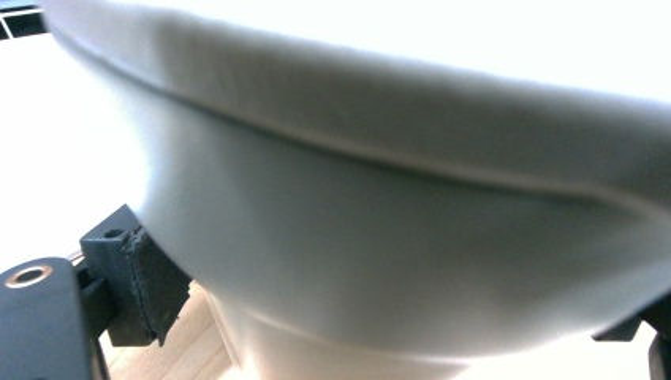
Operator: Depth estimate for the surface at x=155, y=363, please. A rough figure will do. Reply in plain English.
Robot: 13 centimetres.
